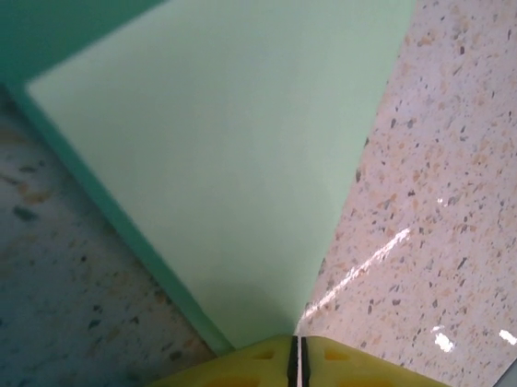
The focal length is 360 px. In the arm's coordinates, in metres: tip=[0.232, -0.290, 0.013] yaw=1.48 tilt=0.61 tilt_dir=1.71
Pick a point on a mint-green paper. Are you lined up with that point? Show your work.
Mint-green paper: pixel (212, 122)
Going straight down, the gripper lands at: (293, 346)
Offset right in the picture ≈ -0.018 m
Offset up in the picture ≈ 0.059 m
Picture right, in the arm's axes = (cos(yaw), sin(yaw)) = (cos(1.48), sin(1.48)) = (0.091, 0.996)
Picture up, in the arm's axes = (-sin(yaw), cos(yaw)) = (-0.996, 0.091)
Move = offset right × picture right + offset up × picture up = -0.018 × (0.091, 0.996) + 0.059 × (-0.996, 0.091) = (-0.060, -0.013) m
Goal = tip + move = (0.232, -0.290) + (-0.060, -0.013) = (0.172, -0.303) m
Length of the move = √((-0.060)² + (-0.013)²) = 0.061 m
Lined up (within 0.02 m)? 0.061 ≥ 0.02, so no
